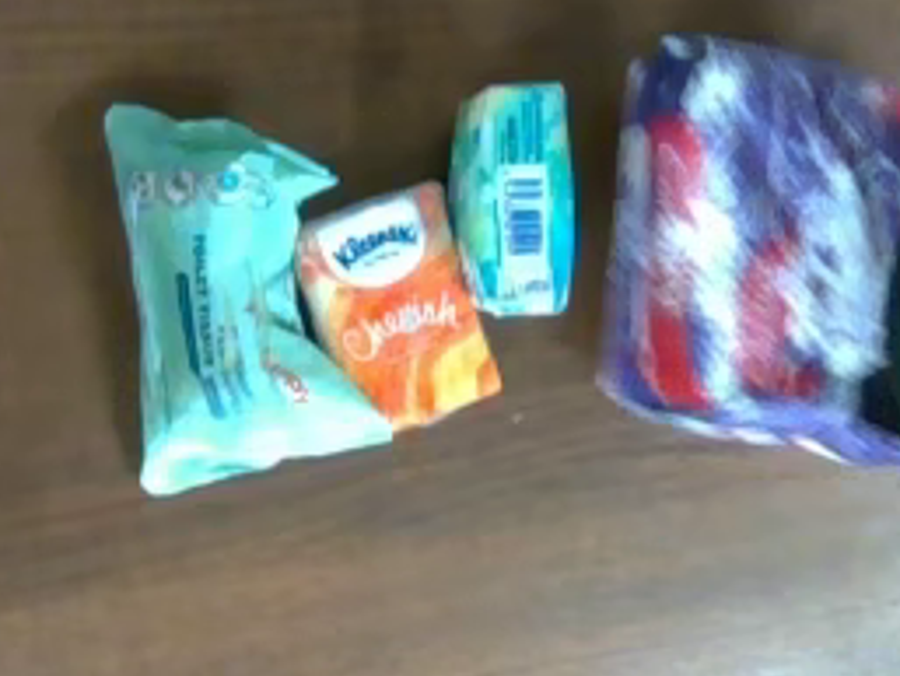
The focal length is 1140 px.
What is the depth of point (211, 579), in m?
0.396
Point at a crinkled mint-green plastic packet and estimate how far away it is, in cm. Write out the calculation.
Location: (250, 397)
Opposite edges: (232, 123), (267, 468)
Apparent size = sqrt((267 - 232)^2 + (468 - 123)^2) = 347 px
Real size: about 11.2 cm
Depth = focal length * real size / apparent size = 1140 * 11.2 / 347 = 36.8 cm
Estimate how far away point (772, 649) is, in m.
0.441
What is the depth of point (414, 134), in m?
0.407
